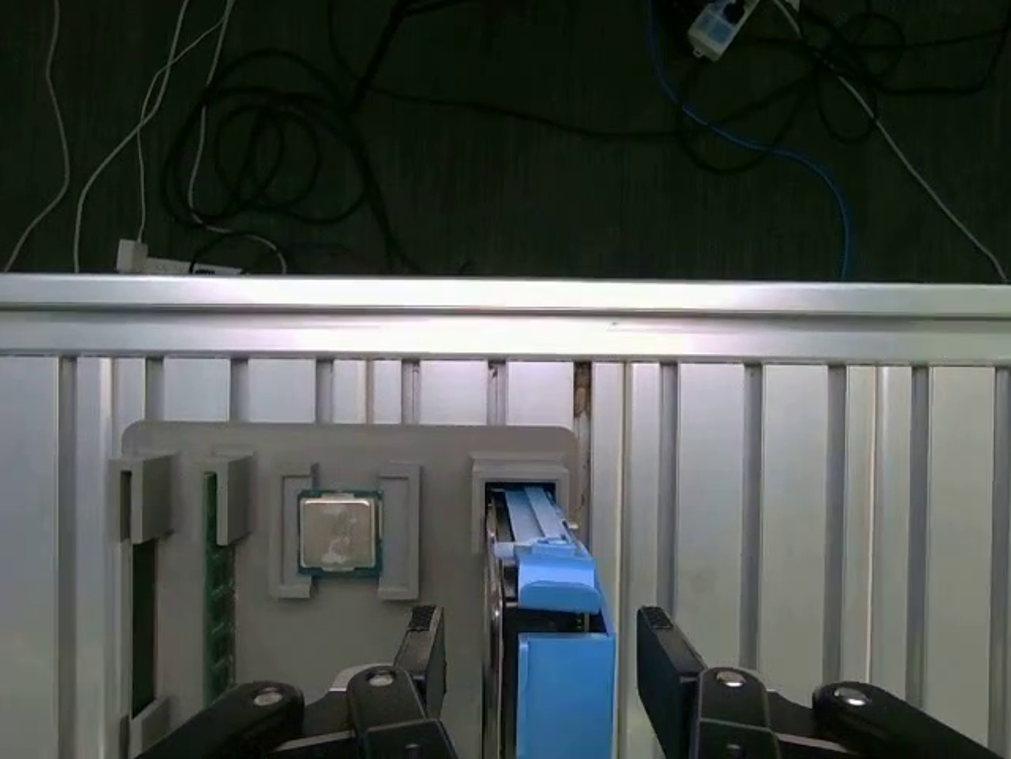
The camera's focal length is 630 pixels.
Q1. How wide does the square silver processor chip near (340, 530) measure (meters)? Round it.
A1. 0.04

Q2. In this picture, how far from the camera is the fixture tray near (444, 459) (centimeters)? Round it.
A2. 28

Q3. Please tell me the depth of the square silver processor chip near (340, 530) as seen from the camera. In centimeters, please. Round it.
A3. 27

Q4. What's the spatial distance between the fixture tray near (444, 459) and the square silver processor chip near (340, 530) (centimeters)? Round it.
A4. 5

